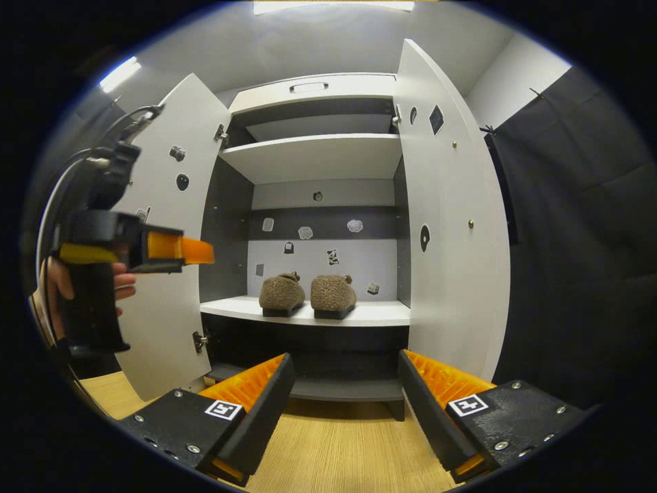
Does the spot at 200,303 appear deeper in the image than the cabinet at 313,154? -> No.
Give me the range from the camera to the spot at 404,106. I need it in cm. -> About 36.1cm.
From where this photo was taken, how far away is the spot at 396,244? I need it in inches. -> About 26.8in.
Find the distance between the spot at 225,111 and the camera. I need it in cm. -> About 47.1cm.
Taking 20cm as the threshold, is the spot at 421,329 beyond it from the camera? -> Yes.
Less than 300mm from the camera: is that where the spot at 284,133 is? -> No.
